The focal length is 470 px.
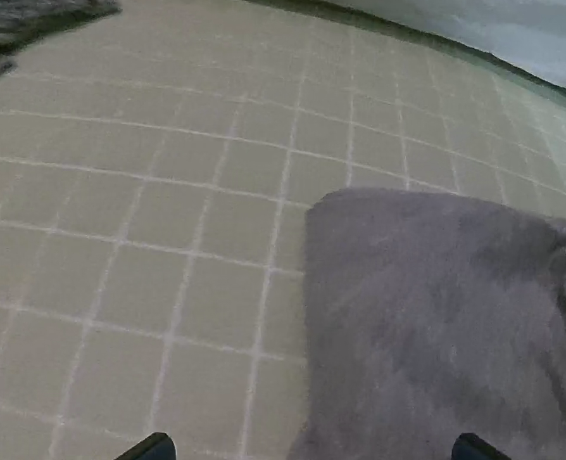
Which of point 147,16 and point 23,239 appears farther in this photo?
point 147,16

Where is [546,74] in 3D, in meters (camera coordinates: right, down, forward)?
(0.278, -0.184, 0.440)

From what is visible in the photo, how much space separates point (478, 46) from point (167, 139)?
342 millimetres

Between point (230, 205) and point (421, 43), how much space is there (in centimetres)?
32.2

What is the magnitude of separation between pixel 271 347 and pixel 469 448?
4.26 inches

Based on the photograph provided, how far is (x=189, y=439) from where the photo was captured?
170mm

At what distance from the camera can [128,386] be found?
180 millimetres

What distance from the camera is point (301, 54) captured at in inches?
15.17

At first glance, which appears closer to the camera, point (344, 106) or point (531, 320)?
point (531, 320)

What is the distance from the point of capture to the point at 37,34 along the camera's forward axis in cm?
35.3

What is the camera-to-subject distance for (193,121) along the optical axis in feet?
0.977

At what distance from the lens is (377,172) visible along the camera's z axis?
11.66 inches

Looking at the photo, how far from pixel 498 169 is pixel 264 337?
0.768 feet

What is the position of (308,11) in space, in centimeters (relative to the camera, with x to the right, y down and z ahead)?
(2.2, -22.7, 45.1)

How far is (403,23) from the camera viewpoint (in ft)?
1.452

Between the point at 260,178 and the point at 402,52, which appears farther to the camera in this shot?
the point at 402,52

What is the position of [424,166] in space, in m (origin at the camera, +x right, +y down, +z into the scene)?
(0.095, -0.045, 0.311)

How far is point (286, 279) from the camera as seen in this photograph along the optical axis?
22.9 cm

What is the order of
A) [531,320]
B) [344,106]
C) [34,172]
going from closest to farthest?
[531,320] → [34,172] → [344,106]

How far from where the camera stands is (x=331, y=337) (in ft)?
0.665

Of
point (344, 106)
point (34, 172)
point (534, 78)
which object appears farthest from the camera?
point (534, 78)

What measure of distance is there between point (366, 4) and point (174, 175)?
294 mm

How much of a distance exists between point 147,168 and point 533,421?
24.0cm
